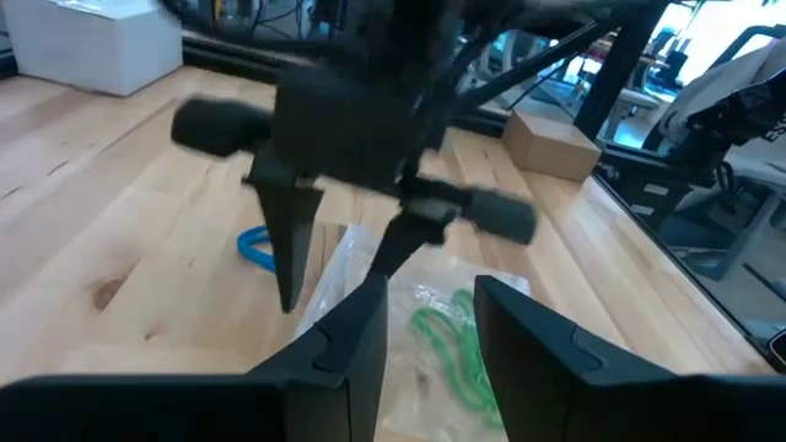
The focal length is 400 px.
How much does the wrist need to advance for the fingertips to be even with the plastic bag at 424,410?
Approx. 2.9 in.
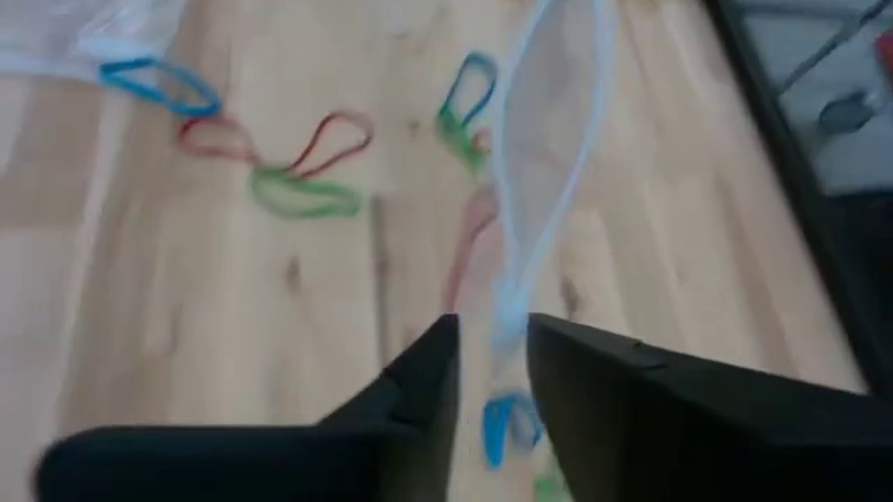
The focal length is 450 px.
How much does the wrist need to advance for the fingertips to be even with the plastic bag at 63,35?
Approx. 10.2 in.
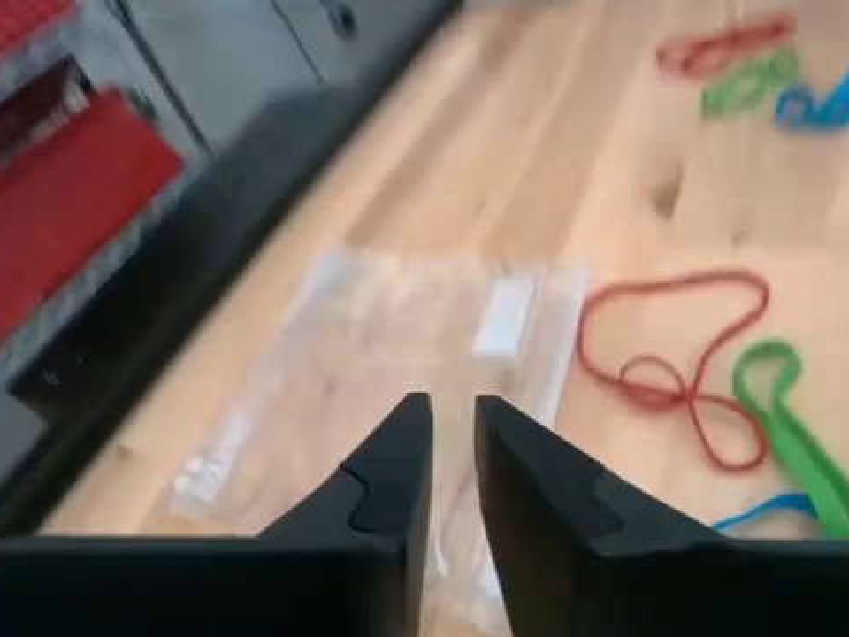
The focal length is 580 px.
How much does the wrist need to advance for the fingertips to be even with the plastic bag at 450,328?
Approx. 5.8 in.
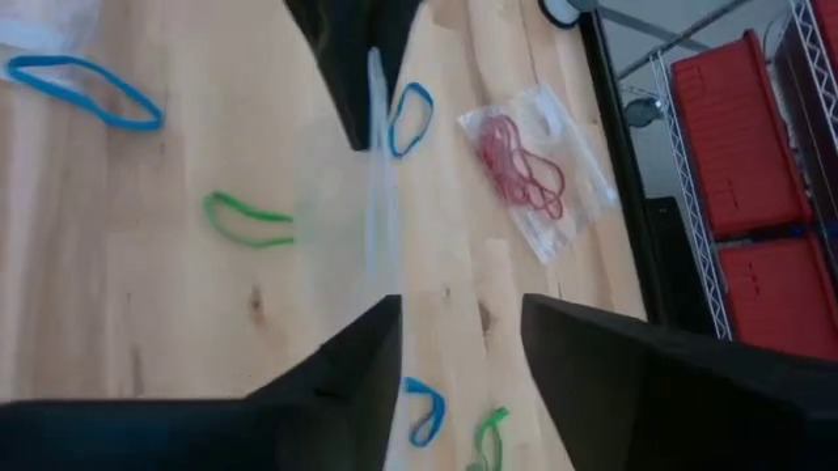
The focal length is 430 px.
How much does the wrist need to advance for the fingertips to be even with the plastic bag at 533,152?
Approx. 13.9 in.
